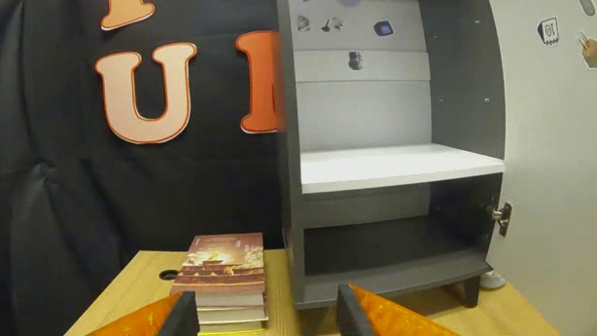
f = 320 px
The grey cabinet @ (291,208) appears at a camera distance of 406 mm.
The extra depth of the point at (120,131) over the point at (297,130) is 443 mm.
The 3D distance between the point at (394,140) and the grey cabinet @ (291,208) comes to 412 mm.
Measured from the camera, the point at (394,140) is 718 mm away.
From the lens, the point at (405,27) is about 666 mm away.
